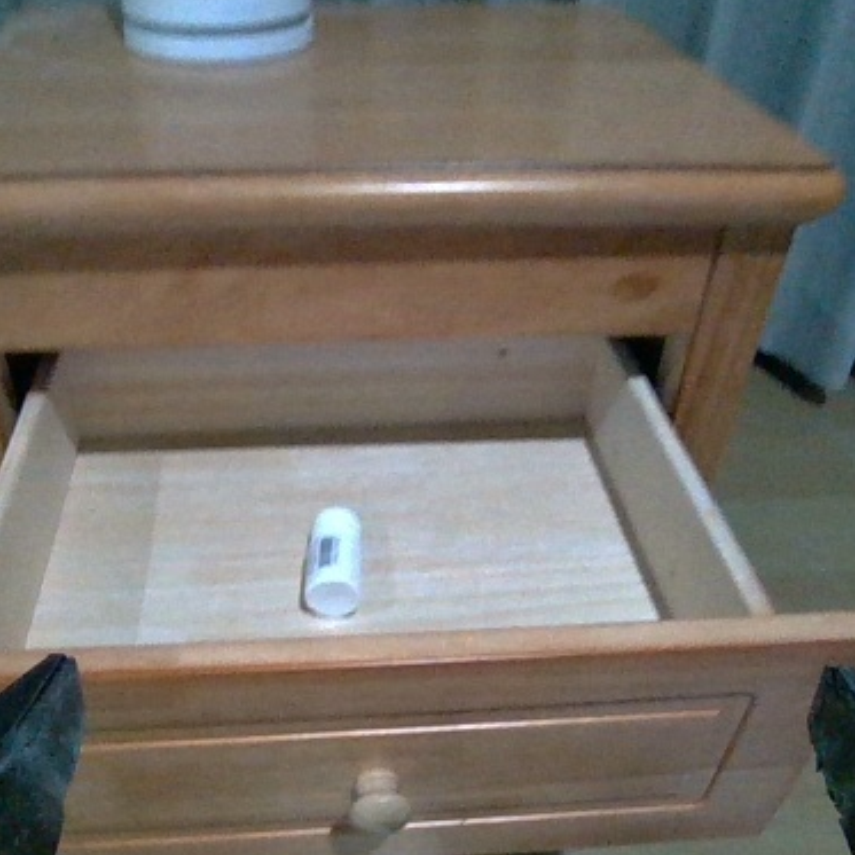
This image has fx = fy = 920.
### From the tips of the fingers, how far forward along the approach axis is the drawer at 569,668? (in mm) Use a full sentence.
Only counting the approach direction, the drawer at 569,668 is forward of the fingertip plane by 172 mm.

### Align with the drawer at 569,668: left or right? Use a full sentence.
Relative to the gripper, the drawer at 569,668 is on the right.

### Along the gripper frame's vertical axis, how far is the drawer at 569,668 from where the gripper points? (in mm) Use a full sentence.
The up/down move of the end effector in its own frame that lines it up with the drawer at 569,668 is 141 mm down.

